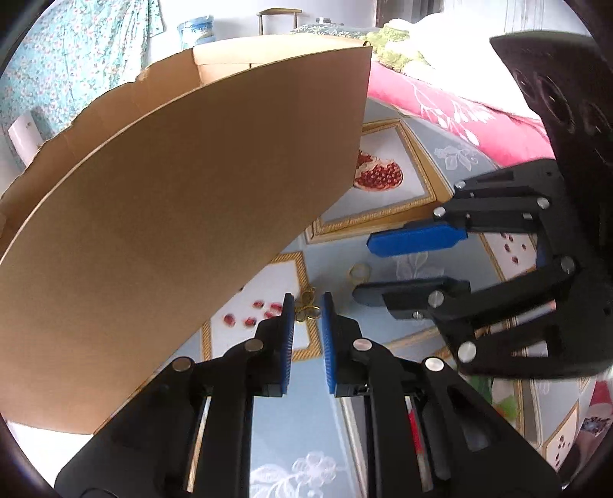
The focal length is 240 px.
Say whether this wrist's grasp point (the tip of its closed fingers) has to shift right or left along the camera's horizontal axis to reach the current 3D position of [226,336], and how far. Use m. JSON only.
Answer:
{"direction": "left", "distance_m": 0.050}

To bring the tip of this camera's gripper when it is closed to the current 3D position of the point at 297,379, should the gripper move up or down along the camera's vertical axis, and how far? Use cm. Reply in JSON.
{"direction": "down", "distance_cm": 3.9}

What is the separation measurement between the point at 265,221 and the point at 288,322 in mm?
58

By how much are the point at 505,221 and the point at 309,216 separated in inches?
4.85

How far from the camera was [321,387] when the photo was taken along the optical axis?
0.375ft

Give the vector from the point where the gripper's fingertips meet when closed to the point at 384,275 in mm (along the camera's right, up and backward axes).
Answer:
(50, 18, -14)

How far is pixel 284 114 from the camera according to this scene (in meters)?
0.092

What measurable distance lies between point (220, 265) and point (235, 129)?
0.235 feet

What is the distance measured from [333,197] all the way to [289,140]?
7.4cm

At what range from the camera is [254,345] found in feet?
0.266

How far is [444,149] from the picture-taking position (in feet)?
0.635

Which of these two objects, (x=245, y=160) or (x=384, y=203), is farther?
(x=384, y=203)

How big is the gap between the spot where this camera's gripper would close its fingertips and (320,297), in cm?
1.5

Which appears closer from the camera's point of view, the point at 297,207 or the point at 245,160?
the point at 245,160

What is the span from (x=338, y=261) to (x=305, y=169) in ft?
0.205

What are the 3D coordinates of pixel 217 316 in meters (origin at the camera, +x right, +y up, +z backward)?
(-0.059, -0.044, -0.142)

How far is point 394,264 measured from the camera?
0.147 meters

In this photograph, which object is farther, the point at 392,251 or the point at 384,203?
the point at 384,203

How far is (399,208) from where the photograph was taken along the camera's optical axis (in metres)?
0.168

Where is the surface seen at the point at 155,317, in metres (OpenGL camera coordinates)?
(-0.079, -0.036, -0.101)

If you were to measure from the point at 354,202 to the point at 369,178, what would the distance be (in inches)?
1.21

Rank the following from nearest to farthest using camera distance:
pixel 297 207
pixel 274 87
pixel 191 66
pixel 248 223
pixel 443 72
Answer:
pixel 274 87, pixel 248 223, pixel 297 207, pixel 191 66, pixel 443 72

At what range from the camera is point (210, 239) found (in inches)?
4.08

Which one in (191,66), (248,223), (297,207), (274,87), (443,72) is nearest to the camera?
(274,87)

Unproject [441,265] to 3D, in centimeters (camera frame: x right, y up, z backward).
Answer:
(9.2, -1.1, -14.3)

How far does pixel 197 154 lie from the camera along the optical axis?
7.3 centimetres

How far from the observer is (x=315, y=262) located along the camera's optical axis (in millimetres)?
155
